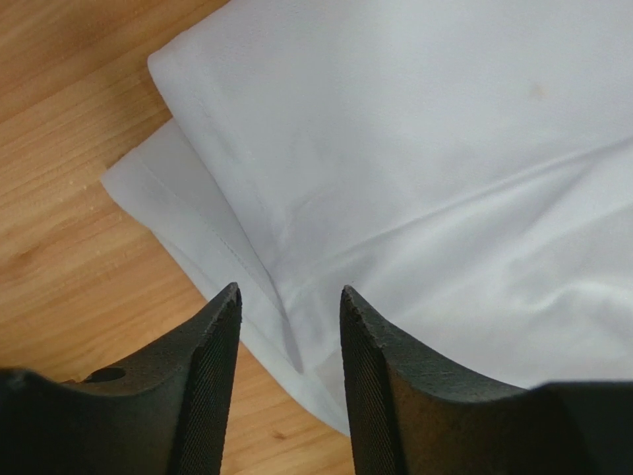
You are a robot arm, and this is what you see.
[request] What is the depth gap between the gripper fingertips and the layered hem at x=260, y=247, along the approach direction only?
[reply] Roughly 0.043 m.
[request] hand lined up w/ the layered hem at x=260, y=247 to within 0.016 m?
[reply] No
